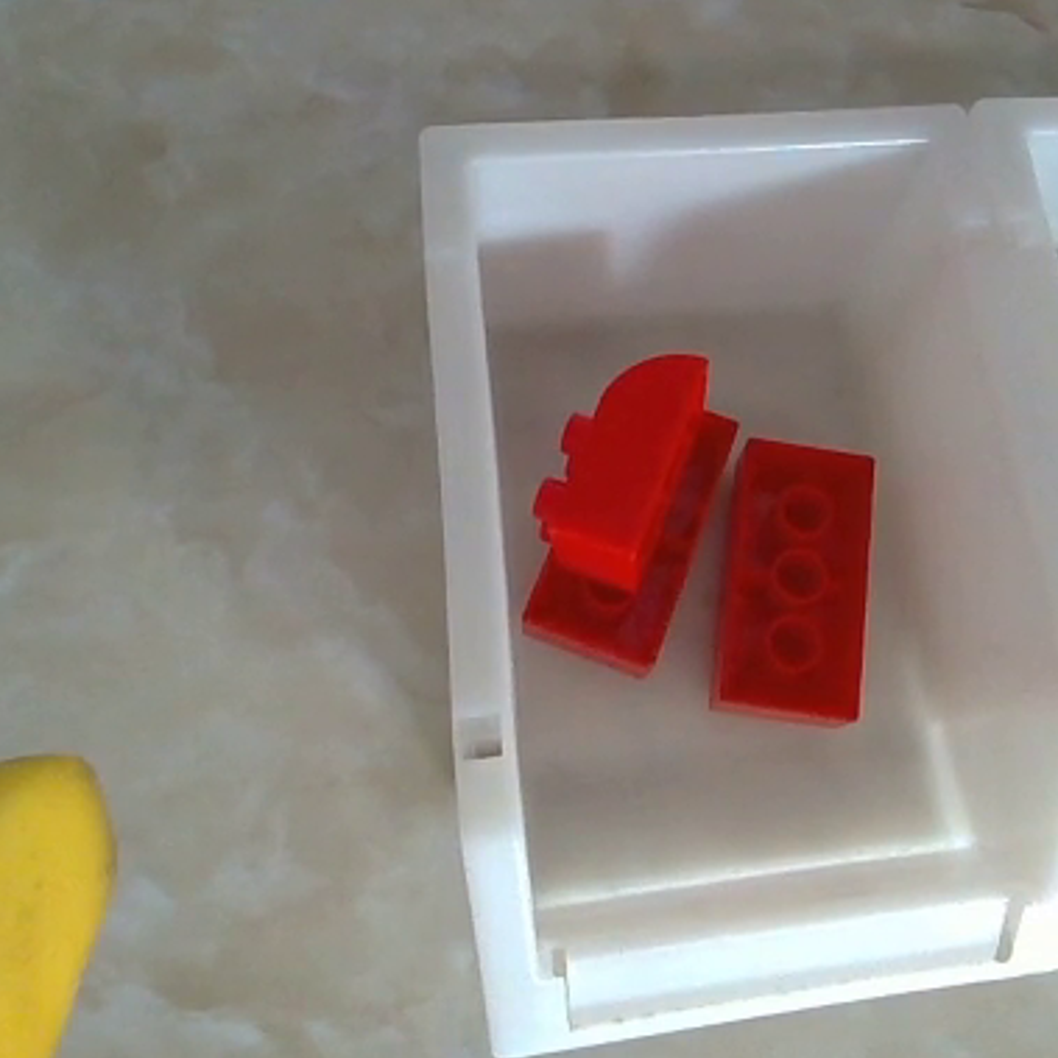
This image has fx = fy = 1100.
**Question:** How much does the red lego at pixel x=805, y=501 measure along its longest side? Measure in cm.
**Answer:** 6.4 cm.

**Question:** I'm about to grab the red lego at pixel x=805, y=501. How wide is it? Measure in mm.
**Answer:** About 33 mm, judging by the image.

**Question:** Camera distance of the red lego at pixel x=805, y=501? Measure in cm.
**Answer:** I'd say 26.6 cm.

